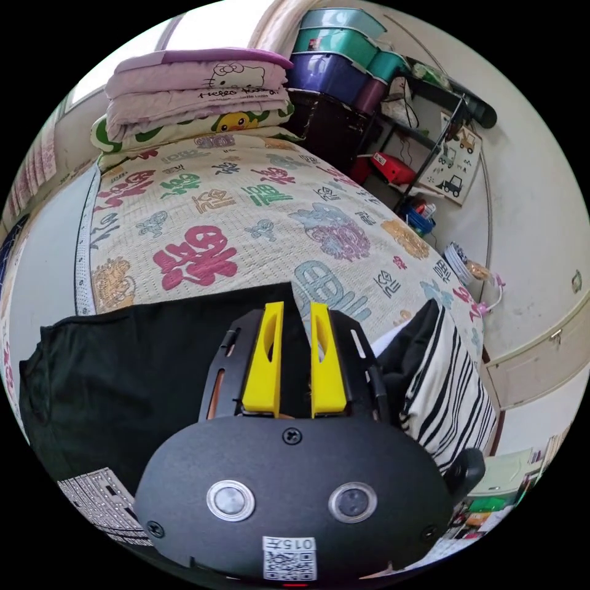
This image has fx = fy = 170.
Q: What depth would a depth sensor at the camera report for the surface at x=338, y=228? (in cm)
A: 38.1 cm
Q: Are the camera and the surface at x=352, y=405 separated by more than 3 cm? True or false?
A: True
Q: From where this photo was taken, how far away is the surface at x=187, y=319? (in cm)
A: 19.6 cm
Q: Need the closer of the surface at x=390, y=289 and the surface at x=314, y=286 to the camera.
A: The surface at x=314, y=286
